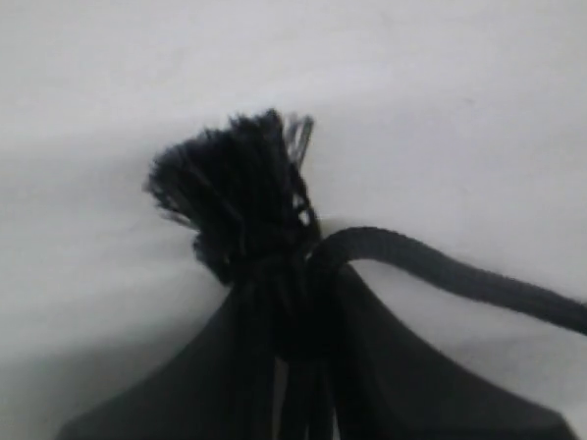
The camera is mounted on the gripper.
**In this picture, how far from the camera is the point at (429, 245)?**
13.0 cm.

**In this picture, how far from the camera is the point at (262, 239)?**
11.1 cm.

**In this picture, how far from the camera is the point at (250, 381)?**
7.2 cm.

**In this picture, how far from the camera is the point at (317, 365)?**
11.4 cm.

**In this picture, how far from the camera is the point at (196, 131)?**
12.3 cm.

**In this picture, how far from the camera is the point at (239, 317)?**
9.1 cm.

